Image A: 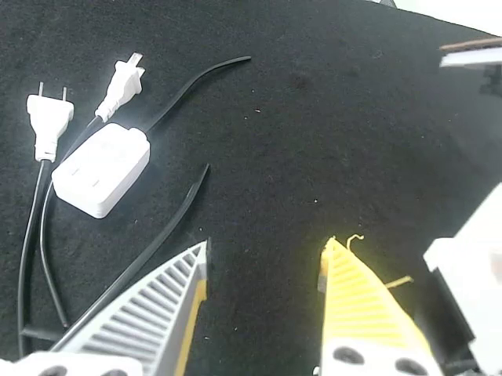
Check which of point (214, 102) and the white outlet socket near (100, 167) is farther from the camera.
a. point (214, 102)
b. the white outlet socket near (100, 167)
a
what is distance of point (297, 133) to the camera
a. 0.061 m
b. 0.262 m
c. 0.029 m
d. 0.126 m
b
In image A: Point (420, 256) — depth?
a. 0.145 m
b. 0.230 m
b
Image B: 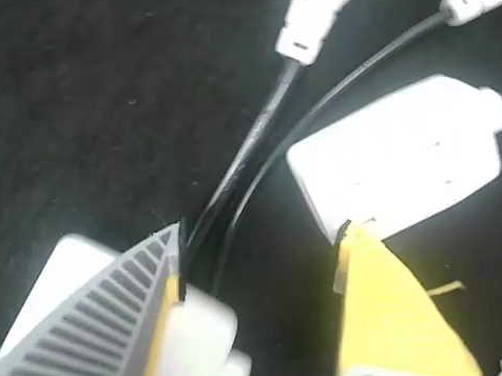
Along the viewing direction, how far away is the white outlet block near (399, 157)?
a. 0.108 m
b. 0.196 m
a
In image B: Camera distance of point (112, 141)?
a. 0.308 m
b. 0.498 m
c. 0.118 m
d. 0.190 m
c
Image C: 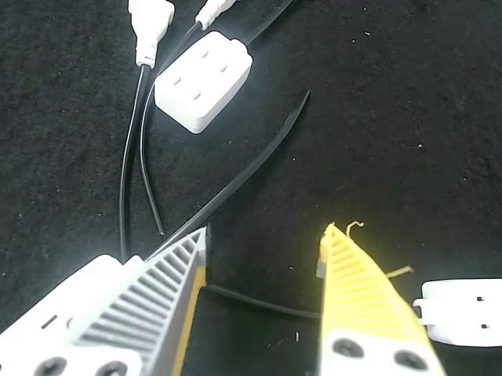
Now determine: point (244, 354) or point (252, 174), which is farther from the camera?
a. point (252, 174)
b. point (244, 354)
a
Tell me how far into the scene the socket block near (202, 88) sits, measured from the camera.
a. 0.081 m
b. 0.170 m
b
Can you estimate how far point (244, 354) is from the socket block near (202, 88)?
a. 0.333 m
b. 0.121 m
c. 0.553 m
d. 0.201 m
b
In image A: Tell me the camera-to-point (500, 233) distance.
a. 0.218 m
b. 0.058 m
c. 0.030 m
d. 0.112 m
d
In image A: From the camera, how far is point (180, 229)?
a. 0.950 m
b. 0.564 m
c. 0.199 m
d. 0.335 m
c
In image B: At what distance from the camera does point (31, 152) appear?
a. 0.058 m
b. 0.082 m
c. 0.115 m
c
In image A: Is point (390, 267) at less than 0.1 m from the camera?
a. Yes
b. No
b
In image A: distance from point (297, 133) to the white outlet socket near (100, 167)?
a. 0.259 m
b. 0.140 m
b
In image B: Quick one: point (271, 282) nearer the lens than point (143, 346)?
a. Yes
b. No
b
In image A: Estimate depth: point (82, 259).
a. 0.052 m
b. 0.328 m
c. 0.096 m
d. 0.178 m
d
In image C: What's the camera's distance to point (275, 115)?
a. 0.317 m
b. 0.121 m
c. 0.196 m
c
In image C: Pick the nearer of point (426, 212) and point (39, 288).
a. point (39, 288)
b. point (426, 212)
a
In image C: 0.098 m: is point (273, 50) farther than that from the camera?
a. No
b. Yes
b
